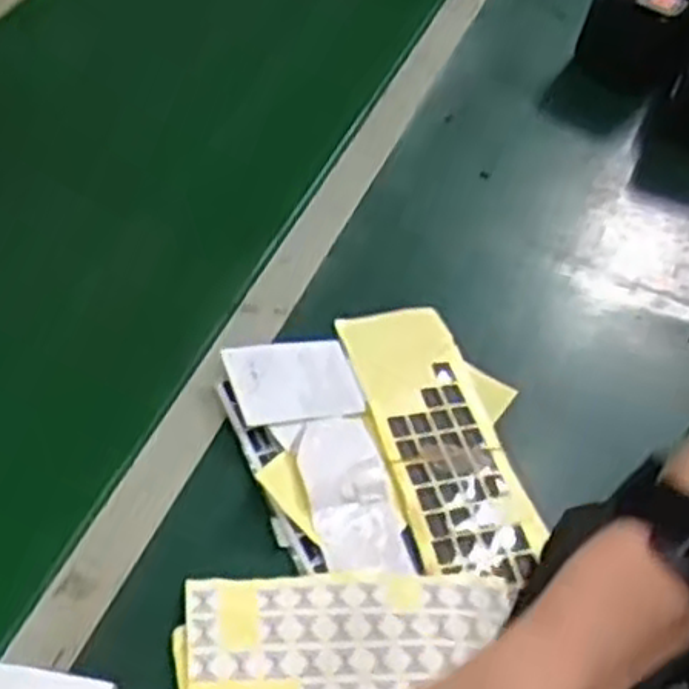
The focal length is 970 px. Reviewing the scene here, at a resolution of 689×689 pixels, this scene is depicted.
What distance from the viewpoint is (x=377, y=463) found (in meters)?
0.69

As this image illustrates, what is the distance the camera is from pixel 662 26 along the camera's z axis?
1008mm

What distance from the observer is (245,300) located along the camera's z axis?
2.603ft

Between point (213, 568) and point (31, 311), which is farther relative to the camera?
point (31, 311)

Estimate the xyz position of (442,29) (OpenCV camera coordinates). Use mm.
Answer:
(118, -386, 1194)

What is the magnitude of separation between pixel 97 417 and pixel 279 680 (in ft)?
1.93

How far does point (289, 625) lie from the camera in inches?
23.95

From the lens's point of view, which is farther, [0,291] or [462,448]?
[0,291]

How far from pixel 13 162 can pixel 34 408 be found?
0.977 ft

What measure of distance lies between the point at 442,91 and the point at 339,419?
0.43m

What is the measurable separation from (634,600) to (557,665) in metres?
0.04

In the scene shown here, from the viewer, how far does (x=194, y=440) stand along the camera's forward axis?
0.70 m

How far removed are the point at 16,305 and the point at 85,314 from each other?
7.9 cm

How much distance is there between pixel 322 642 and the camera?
23.75 inches

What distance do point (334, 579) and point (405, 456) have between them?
0.375ft

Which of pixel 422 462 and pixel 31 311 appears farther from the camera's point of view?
pixel 31 311

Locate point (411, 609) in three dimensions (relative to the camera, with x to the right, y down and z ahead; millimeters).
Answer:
(41, 167, 628)

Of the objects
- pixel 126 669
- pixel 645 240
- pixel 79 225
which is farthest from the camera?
pixel 79 225

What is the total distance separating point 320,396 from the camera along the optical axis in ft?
2.37

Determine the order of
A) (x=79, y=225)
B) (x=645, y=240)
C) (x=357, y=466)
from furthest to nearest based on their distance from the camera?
(x=79, y=225) > (x=645, y=240) > (x=357, y=466)

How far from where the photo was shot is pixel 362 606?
625mm

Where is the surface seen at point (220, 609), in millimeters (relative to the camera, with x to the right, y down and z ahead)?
(-77, 164, 605)

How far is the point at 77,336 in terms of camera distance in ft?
3.50
